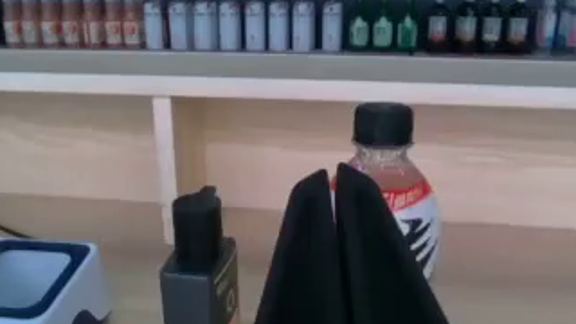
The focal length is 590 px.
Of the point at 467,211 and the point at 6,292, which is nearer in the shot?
the point at 6,292

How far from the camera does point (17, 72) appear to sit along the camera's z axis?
58.3cm

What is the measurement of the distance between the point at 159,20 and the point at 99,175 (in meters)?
0.274

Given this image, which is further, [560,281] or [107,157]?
[107,157]

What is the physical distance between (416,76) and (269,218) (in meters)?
0.243

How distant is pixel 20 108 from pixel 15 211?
0.411 feet

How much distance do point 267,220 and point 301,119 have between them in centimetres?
12.2

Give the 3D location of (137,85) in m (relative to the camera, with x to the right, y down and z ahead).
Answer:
(-0.140, -0.070, 0.553)

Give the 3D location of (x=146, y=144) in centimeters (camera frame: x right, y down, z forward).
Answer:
(-16.7, -1.9, 69.5)

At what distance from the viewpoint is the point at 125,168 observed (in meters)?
0.700

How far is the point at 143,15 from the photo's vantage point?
87.8 centimetres

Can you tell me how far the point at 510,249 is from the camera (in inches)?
23.83

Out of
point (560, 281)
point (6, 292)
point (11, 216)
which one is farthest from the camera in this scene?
point (11, 216)

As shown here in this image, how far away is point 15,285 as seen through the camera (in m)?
0.435

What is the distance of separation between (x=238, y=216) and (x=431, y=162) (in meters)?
0.228

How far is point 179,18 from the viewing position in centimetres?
85.2

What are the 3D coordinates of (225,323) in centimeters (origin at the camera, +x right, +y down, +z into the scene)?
(-4.3, 11.2, 39.4)

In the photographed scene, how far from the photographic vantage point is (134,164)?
698 mm

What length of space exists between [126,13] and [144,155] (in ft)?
0.934

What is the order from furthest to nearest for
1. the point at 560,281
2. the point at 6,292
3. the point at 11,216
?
the point at 11,216
the point at 560,281
the point at 6,292

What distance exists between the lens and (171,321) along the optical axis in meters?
0.377

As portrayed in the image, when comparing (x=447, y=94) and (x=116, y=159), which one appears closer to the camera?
(x=447, y=94)

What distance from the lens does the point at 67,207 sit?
0.713m
